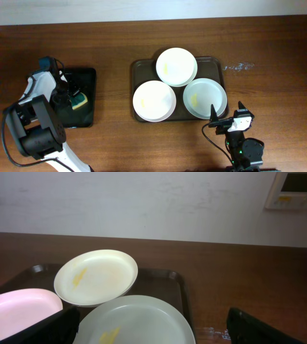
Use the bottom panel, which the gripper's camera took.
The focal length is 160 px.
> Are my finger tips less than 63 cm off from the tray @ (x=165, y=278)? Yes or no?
yes
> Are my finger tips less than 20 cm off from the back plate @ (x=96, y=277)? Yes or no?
no
